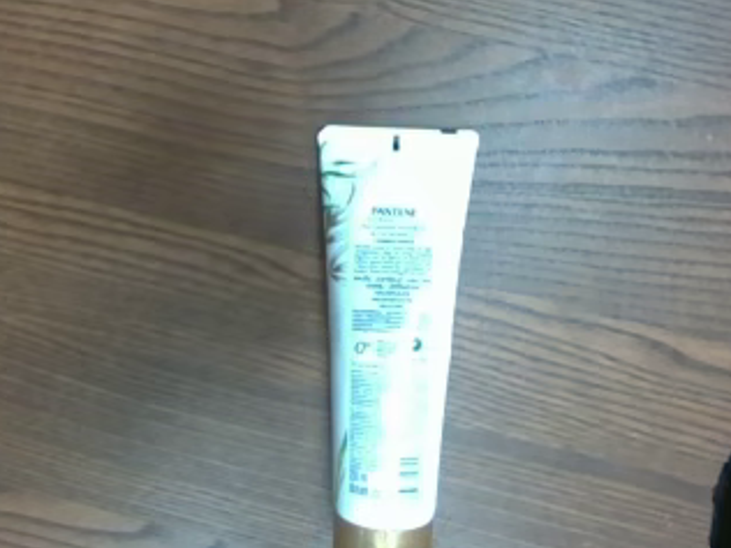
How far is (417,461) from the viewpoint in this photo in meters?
0.361

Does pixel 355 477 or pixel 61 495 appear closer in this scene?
pixel 355 477

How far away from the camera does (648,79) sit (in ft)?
1.219

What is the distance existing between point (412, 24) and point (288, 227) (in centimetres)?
11.9

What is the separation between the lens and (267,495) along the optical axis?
0.405 meters

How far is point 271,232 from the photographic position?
382mm

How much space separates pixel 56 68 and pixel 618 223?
295mm

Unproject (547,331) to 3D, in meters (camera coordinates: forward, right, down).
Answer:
(0.391, 0.091, 0.029)

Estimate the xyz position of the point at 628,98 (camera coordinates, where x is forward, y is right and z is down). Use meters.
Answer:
(0.373, 0.128, -0.087)

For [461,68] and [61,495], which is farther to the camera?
[61,495]

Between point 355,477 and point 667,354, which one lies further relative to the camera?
point 667,354

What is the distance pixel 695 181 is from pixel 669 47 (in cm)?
6.7

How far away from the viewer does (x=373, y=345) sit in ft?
1.173

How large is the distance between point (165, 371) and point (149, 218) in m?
0.081

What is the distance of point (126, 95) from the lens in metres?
0.370

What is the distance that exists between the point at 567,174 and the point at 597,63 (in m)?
0.056

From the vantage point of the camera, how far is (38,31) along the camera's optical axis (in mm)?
365

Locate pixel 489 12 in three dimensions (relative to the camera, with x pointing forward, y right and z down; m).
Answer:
(0.366, 0.060, -0.128)

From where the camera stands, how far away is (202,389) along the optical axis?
396 mm

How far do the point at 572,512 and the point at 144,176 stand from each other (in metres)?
0.282

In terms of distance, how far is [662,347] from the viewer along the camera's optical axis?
39.3cm
